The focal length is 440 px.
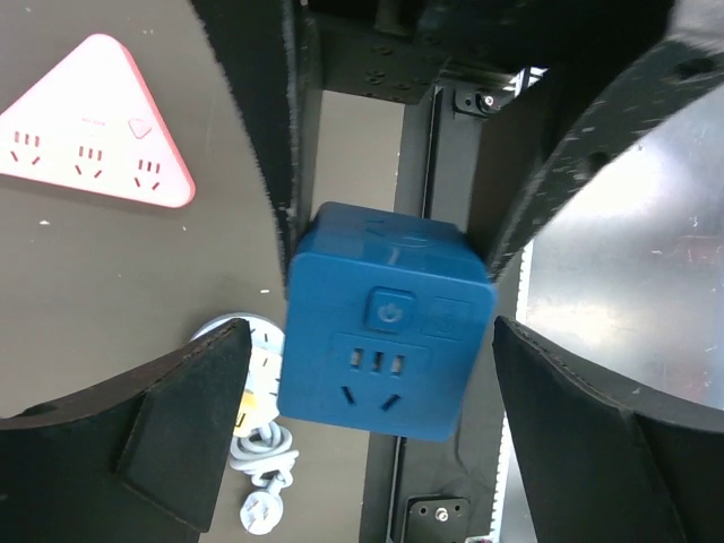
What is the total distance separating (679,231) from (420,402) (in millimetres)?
581

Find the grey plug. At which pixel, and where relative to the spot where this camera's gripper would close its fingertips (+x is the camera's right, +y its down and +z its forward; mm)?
[261,510], offset (-98, 200, 254)

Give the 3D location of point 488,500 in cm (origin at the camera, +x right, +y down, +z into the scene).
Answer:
(13.6, 25.8, 49.6)

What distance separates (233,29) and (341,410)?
10.4 cm

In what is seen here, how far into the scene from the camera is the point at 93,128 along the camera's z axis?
13.05 inches

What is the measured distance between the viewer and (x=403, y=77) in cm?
14.1

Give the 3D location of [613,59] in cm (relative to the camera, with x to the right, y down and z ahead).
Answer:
(5.1, -4.4, 9.0)

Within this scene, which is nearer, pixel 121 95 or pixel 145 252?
pixel 121 95

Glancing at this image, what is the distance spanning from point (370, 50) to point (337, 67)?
1.9cm

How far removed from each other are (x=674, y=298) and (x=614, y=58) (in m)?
0.590

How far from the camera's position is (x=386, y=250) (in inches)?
5.25

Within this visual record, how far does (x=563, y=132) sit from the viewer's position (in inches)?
4.19

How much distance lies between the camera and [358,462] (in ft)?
1.474

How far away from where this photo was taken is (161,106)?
0.380 metres

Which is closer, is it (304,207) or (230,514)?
(304,207)

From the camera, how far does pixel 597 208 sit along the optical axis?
52.2 centimetres

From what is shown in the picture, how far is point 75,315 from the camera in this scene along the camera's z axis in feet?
1.204
